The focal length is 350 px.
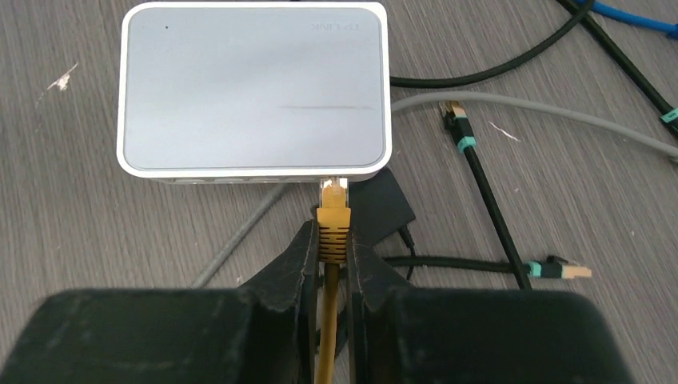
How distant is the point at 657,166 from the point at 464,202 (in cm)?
15.6

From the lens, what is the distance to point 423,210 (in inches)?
8.83

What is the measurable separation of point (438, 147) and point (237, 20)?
0.153 m

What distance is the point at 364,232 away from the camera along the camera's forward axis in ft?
0.628

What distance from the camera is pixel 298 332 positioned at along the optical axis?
68mm

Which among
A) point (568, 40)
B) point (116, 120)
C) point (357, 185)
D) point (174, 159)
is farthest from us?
point (568, 40)

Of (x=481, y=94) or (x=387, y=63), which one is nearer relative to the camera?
(x=387, y=63)

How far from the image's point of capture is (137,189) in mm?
207

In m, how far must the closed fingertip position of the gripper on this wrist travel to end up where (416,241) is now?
0.088

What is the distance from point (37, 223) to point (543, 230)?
31.2cm

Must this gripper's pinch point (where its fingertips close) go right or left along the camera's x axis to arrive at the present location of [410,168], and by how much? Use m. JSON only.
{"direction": "right", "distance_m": 0.049}

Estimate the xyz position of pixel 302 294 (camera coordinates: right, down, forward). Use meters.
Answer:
(-0.009, 0.023, 0.077)

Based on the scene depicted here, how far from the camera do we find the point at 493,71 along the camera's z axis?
243mm

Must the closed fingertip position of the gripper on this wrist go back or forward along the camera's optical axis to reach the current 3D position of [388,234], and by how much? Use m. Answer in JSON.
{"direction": "forward", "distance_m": 0.044}

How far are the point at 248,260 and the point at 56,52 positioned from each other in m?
0.182

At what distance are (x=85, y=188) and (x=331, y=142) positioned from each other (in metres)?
0.166

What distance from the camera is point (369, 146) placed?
5.15 inches

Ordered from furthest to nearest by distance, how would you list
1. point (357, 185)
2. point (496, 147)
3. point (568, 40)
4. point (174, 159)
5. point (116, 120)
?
point (568, 40) → point (496, 147) → point (116, 120) → point (357, 185) → point (174, 159)

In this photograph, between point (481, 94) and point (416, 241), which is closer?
point (416, 241)

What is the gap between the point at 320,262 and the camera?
0.141m

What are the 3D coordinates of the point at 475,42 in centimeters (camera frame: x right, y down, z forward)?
(10.1, -11.3, 25.8)

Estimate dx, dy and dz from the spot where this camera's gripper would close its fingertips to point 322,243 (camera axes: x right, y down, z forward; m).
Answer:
(-0.004, 0.003, -0.015)

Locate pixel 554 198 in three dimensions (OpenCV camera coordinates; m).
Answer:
(0.148, 0.003, 0.237)

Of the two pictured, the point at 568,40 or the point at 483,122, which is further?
the point at 568,40

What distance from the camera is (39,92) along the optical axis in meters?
0.212

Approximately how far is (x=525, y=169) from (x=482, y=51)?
9.3 cm

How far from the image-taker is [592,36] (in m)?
0.271
